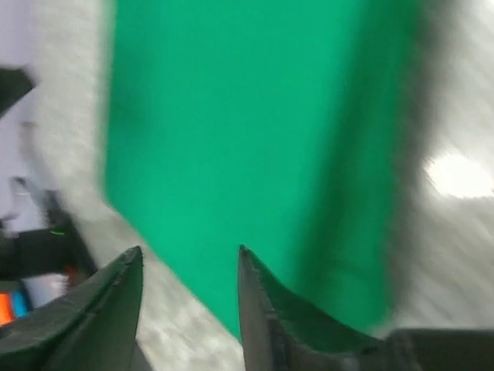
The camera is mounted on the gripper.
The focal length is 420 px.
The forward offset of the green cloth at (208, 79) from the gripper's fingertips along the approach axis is 12 cm.
